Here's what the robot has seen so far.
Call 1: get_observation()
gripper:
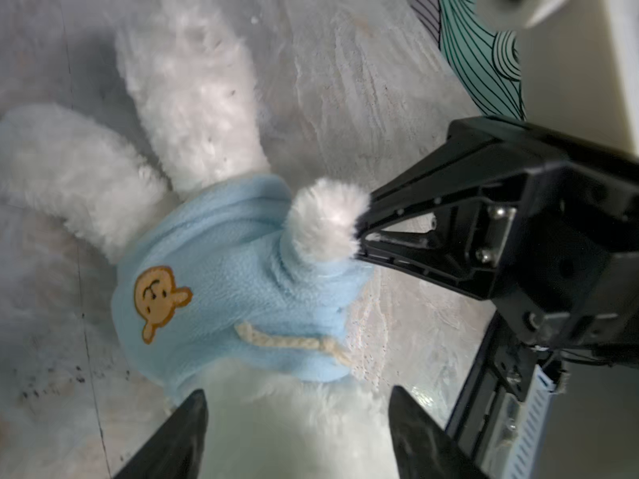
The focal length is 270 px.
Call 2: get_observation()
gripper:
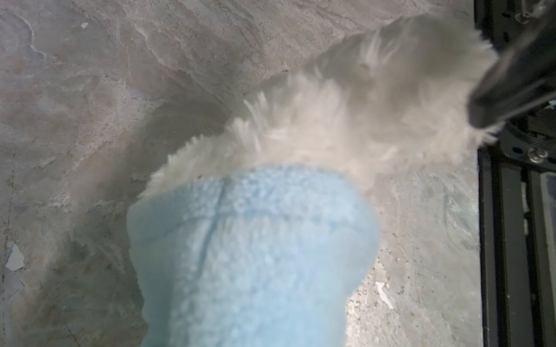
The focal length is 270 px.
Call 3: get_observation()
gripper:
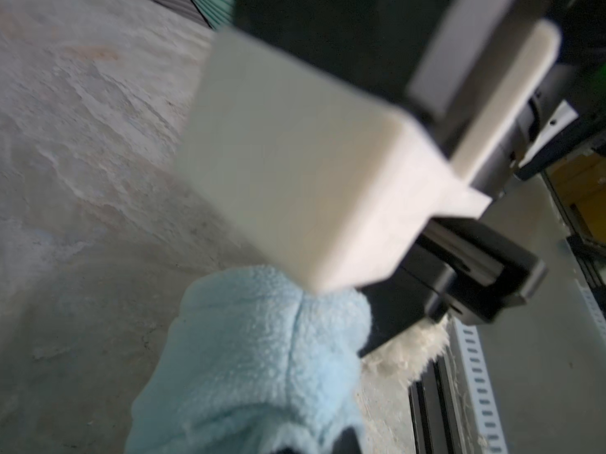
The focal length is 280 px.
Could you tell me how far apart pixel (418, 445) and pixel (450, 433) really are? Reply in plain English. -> As the crow flies, pixel (418, 445) to pixel (450, 433) is 1.8 inches.
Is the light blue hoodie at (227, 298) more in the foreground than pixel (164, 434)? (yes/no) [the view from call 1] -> no
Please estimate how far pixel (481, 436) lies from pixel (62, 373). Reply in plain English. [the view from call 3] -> Pixel (481, 436) and pixel (62, 373) are 16.0 inches apart.
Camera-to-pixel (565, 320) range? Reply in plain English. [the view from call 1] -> The picture puts pixel (565, 320) at a depth of 4.3 inches.
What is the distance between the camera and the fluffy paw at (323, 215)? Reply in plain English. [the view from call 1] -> The z-distance from the camera to the fluffy paw at (323, 215) is 4.3 inches.
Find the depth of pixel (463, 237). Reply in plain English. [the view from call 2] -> Looking through the camera, pixel (463, 237) is about 11.2 inches away.
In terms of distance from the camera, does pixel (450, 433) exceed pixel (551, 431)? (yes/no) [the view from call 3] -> no
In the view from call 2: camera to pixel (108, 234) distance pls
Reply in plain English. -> Pixel (108, 234) sits 8.5 inches from the camera.
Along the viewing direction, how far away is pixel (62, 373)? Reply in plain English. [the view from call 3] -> Along the camera's viewing axis, pixel (62, 373) is 7.8 inches out.
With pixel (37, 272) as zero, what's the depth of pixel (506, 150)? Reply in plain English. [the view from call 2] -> The additional distance from the camera to pixel (506, 150), beyond pixel (37, 272), is 4.8 inches.
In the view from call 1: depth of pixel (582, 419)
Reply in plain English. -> The range from the camera to pixel (582, 419) is 16.3 inches.
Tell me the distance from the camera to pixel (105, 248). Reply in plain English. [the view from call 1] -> Along the camera's viewing axis, pixel (105, 248) is 6.1 inches out.
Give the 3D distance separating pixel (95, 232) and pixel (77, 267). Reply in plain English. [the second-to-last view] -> The estimated distance from pixel (77, 267) to pixel (95, 232) is 1.2 inches.
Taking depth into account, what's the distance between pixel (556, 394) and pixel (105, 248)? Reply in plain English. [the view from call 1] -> Taking depth into account, pixel (556, 394) and pixel (105, 248) are 21.8 inches apart.
